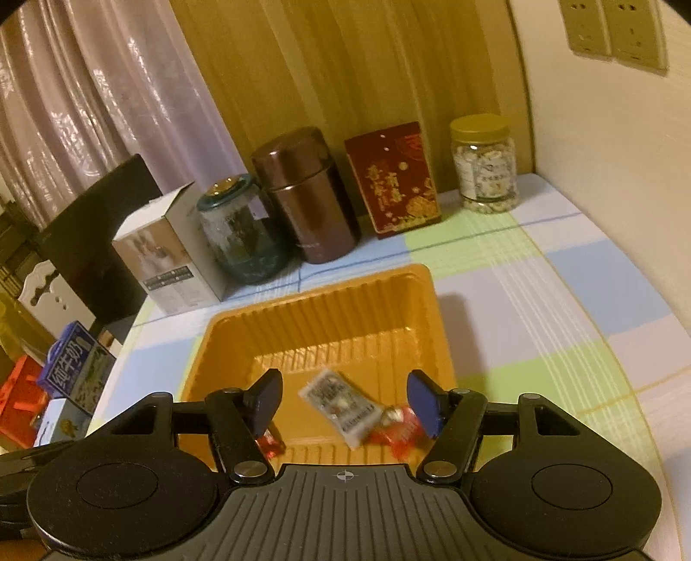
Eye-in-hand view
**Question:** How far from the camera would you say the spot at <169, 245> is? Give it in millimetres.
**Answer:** 435 millimetres

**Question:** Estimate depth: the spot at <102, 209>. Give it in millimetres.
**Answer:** 591 millimetres

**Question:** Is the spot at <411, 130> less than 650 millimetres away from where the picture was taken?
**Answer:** yes

